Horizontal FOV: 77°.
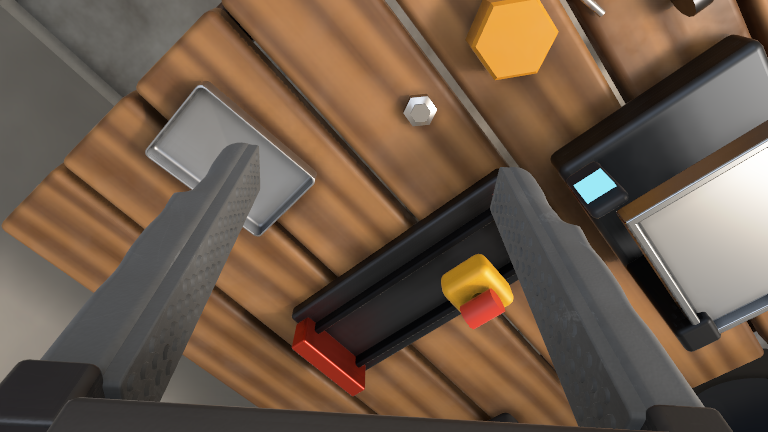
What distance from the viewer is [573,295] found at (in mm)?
106

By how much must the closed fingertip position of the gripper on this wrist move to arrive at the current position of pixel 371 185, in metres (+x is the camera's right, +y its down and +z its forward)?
(-0.011, -0.017, 0.310)

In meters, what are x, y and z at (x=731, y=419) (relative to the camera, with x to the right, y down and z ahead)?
(0.503, 0.295, 0.702)

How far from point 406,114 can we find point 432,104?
0.080 ft

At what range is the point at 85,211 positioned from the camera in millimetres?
486

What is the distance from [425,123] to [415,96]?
0.025 meters

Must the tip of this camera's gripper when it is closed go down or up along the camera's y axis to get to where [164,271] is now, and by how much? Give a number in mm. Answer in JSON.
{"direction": "down", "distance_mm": 25}

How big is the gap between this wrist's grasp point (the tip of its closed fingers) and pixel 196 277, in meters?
0.078

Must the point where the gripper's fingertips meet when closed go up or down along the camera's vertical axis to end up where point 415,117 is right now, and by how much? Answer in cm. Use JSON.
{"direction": "up", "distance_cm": 7.4}

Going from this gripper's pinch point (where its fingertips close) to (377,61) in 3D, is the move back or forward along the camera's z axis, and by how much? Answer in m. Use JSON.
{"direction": "forward", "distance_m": 0.247}

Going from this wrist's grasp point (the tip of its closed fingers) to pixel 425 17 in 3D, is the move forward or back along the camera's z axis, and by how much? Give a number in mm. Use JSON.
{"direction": "forward", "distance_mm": 230}

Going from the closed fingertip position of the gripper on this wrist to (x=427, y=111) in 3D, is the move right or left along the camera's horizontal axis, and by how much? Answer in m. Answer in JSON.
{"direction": "right", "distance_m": 0.040}

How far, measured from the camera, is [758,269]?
37.5cm

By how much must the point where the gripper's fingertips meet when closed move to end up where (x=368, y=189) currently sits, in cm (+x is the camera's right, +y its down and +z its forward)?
(-1.3, -1.3, 30.9)

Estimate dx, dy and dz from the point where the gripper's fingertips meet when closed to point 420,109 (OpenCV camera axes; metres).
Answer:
(0.034, -0.080, 0.256)

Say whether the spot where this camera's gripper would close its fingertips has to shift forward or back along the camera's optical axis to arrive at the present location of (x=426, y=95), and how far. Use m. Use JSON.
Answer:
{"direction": "forward", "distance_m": 0.257}

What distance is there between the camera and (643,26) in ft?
1.322

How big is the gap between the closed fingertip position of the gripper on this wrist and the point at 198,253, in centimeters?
7.5

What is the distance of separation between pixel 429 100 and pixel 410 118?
2.3 centimetres

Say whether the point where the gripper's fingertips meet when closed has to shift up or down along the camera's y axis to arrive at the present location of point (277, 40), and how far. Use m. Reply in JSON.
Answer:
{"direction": "up", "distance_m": 0.134}
